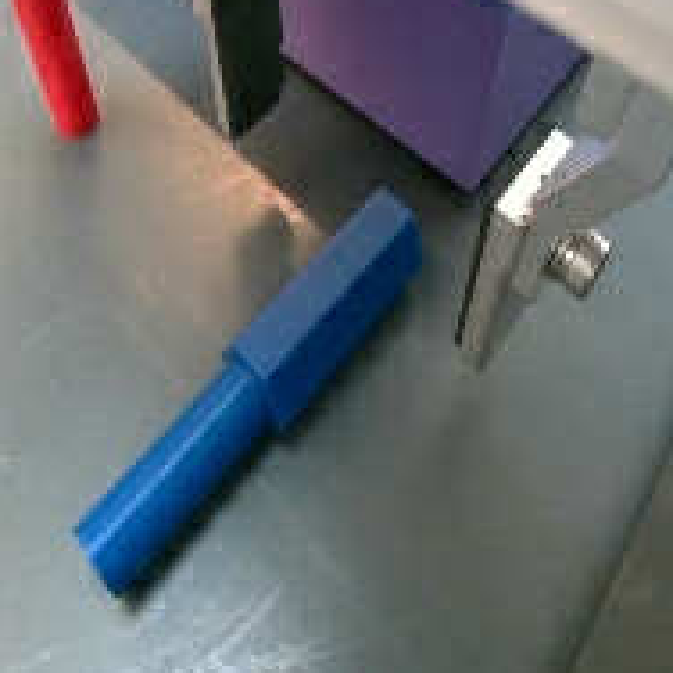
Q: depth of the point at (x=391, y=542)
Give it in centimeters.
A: 13.2 centimeters or so.
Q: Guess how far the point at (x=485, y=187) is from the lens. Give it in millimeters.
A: About 184 millimeters from the camera.
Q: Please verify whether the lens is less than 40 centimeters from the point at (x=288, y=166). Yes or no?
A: yes
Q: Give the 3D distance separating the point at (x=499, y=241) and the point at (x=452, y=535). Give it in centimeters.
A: Estimated: 5.4 centimeters.
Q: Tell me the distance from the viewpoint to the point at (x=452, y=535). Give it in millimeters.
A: Estimated at 134 millimeters.
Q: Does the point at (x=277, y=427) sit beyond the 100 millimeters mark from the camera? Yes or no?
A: yes
